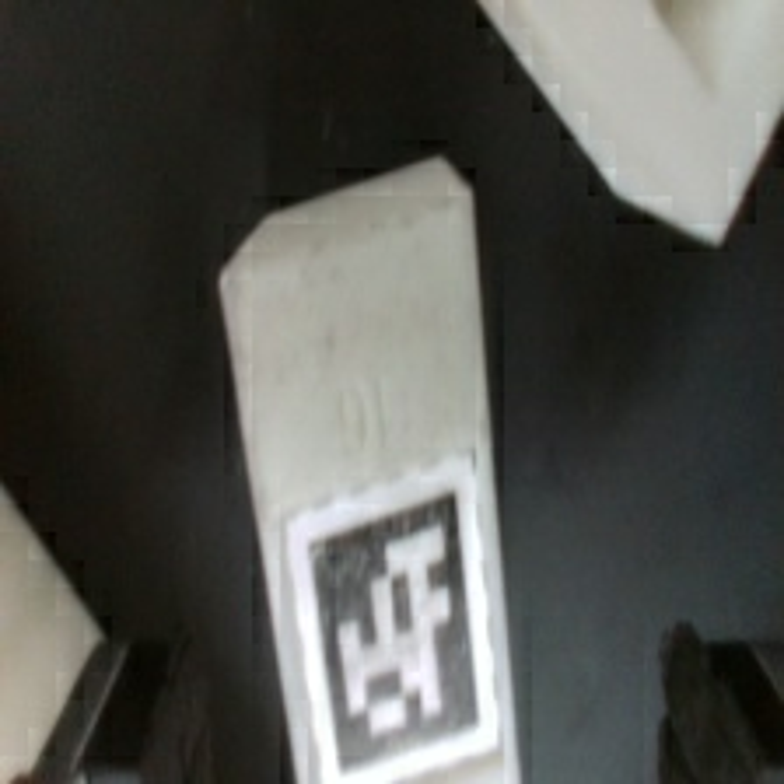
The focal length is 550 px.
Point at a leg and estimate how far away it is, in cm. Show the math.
Position in the image: (362, 386)
Endpoints: (254, 488), (491, 469)
Apparent size = √((491 - 254)² + (488 - 469)²) = 238 px
Physical size ≈ 3.0 cm
Distance from the camera = focal length × physical size / apparent size = 550 × 3.0 / 238 = 6.9 cm
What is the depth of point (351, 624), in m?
0.07
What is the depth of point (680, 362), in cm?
9.8
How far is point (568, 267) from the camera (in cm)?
9.4
